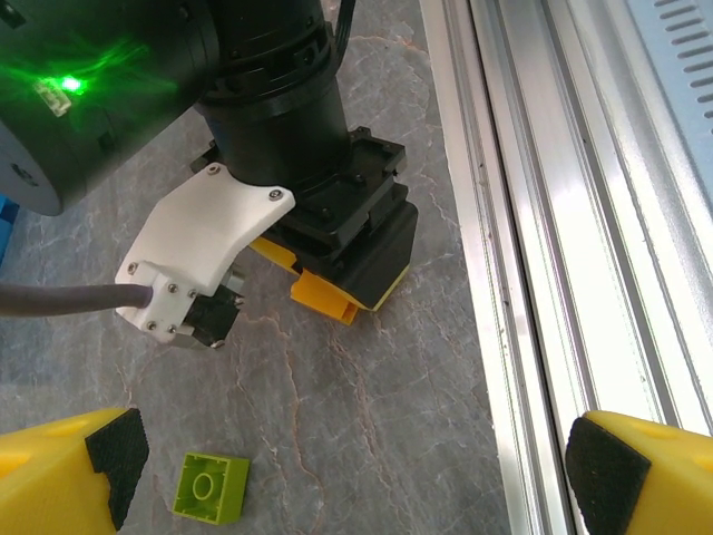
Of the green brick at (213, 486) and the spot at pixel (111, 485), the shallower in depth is the spot at pixel (111, 485).
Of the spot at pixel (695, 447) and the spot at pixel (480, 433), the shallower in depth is the spot at pixel (695, 447).
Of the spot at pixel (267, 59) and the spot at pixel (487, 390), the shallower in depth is the spot at pixel (267, 59).
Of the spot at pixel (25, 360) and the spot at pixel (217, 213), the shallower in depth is the spot at pixel (217, 213).
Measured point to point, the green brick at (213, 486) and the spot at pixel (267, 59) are 8 in apart.
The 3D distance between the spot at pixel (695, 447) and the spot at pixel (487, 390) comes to 6 in.
